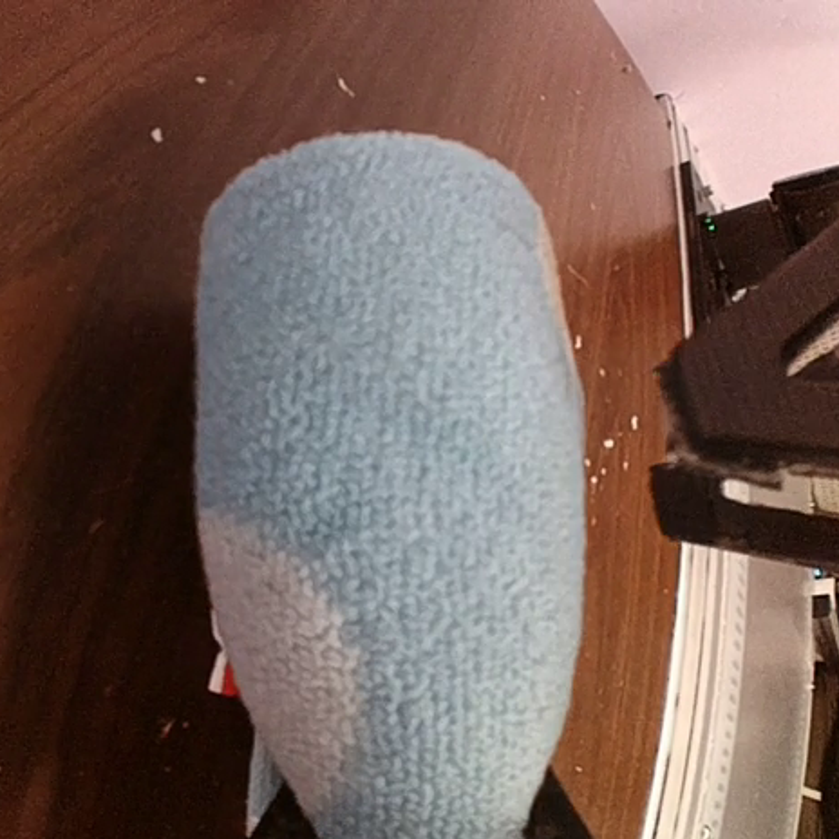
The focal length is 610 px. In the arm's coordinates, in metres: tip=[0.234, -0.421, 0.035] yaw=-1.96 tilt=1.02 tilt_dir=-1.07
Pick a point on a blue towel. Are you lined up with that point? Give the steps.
Blue towel: pixel (389, 442)
Going straight down, the gripper lands at: (323, 744)
Offset right in the picture ~ -0.034 m (as if seen from straight overhead; perspective puts the point's pixel right of the landing spot)
Offset up in the picture ~ 0.043 m
Picture right, in the arm's axes = (cos(yaw), sin(yaw)) = (cos(-1.96), sin(-1.96)) = (-0.379, -0.925)
Picture up, in the arm's axes = (-sin(yaw), cos(yaw)) = (0.925, -0.379)
Move = offset right * picture right + offset up * picture up = -0.034 * (-0.379, -0.925) + 0.043 * (0.925, -0.379) = (0.053, 0.015) m
Goal = tip + move = (0.234, -0.421) + (0.053, 0.015) = (0.287, -0.406) m
Length of the move = sqrt(0.053**2 + 0.015**2) = 0.055 m
Lined up (within 0.02 m)? 0.055 >= 0.02, so no
